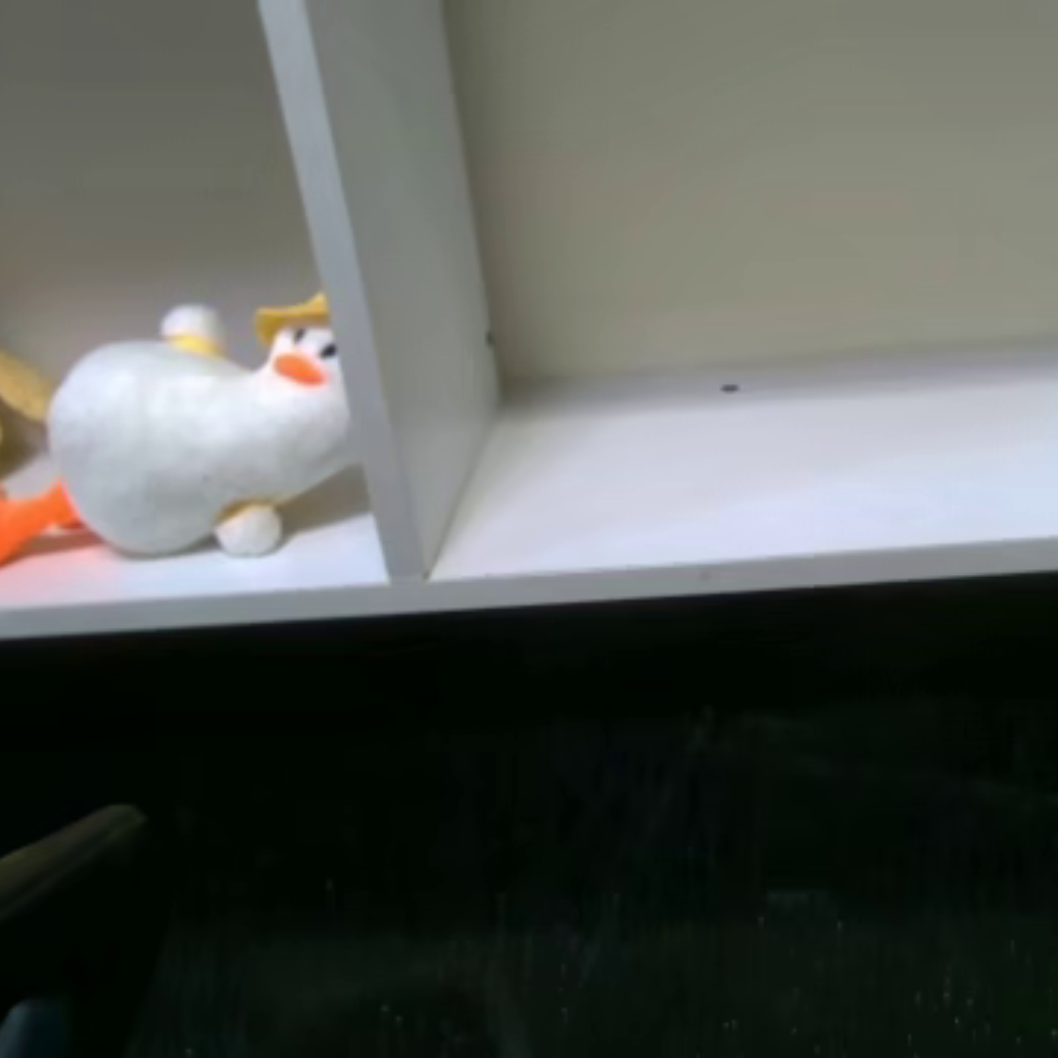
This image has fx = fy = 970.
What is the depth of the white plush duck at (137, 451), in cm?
34.7
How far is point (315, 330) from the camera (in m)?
0.35
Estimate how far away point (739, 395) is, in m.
0.45
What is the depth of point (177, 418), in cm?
32.8
